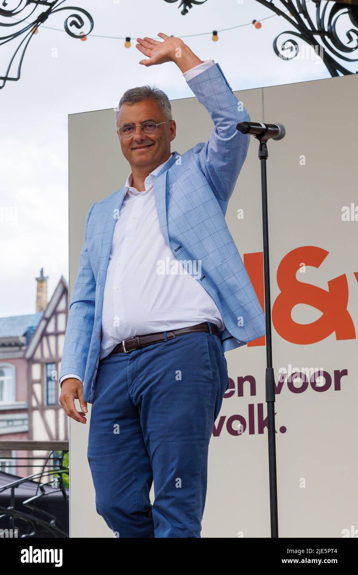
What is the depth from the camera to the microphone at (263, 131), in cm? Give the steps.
Opposite edges: (236, 128), (285, 132)
Real span parallel to the image plane ≈ 14.0 cm
Span in pixels = sqrt((285 - 236)^2 + (132 - 128)^2) = 49 px
Focal length ≈ 2020 px
Depth = focal length * real span / span in pixels = 2020 * 14.0 / 49 = 577.1 cm
